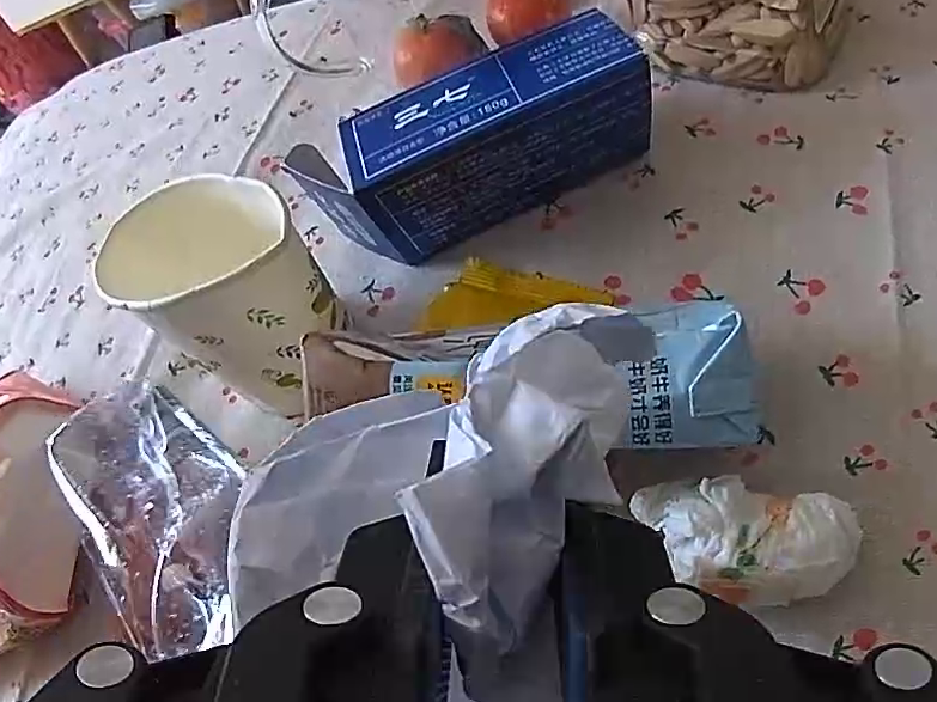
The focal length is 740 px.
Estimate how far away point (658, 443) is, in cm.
17.2
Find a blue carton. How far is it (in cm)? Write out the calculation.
Position in the image: (445, 159)
Edges: (329, 215), (647, 66)
Size in pixels = √((647 - 329)² + (215 - 66)²) = 351 px
Real size ≈ 12.6 cm
Depth = focal length · real size / size in pixels = 740 · 12.6 / 351 = 26.6 cm
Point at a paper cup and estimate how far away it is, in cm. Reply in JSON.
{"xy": [206, 256], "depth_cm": 23.6}
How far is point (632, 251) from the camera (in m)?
0.26
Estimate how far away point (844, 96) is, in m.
0.27
